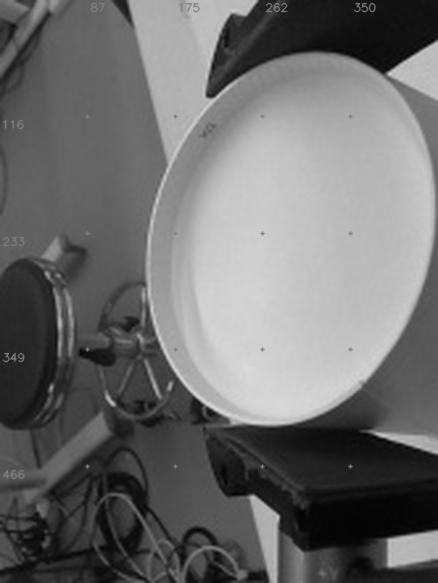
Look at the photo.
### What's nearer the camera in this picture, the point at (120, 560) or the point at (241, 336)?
the point at (241, 336)

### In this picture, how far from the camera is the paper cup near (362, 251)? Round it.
about 7 cm

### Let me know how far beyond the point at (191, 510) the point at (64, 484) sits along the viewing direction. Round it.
about 36 cm

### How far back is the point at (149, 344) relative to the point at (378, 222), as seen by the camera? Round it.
about 118 cm

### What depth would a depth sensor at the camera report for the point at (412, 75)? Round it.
about 28 cm

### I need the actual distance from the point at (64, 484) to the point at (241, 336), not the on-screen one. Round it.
about 174 cm

